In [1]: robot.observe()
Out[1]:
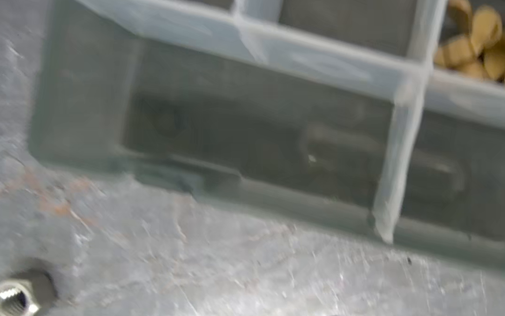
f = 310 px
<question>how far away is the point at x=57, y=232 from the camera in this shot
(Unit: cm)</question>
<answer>20.9 cm, roughly.</answer>
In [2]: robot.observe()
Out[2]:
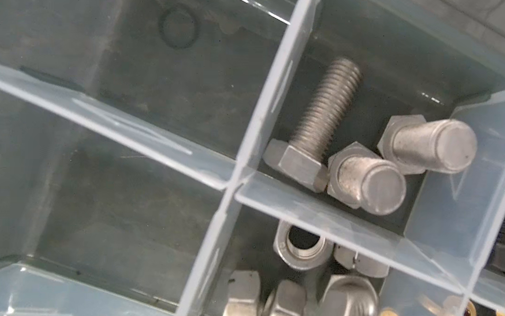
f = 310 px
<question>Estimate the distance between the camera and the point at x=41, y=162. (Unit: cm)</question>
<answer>It's roughly 14.9 cm from the lens.</answer>
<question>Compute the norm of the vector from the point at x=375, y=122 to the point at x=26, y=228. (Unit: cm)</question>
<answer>About 14.2 cm.</answer>
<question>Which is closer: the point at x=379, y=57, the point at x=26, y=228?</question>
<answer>The point at x=379, y=57 is in front.</answer>
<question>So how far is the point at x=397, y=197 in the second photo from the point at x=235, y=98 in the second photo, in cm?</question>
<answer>Looks like 7.7 cm.</answer>
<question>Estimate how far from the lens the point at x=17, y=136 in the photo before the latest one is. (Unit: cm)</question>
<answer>It's about 21.5 cm away.</answer>
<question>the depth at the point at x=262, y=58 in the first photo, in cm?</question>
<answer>15.7 cm.</answer>
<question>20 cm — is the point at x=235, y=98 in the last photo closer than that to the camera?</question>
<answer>Yep.</answer>
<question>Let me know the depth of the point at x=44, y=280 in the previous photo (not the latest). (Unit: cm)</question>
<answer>Its depth is about 20.6 cm.</answer>
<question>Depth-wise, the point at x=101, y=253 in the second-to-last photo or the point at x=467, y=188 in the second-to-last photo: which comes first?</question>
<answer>The point at x=467, y=188 in the second-to-last photo, I think.</answer>
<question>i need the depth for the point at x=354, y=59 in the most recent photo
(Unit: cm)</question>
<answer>12.9 cm, roughly.</answer>
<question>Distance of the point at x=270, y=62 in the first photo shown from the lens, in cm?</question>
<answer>Depth: 16.0 cm.</answer>
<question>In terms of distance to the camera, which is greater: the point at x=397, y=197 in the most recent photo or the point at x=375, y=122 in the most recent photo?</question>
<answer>My answer is the point at x=375, y=122 in the most recent photo.</answer>
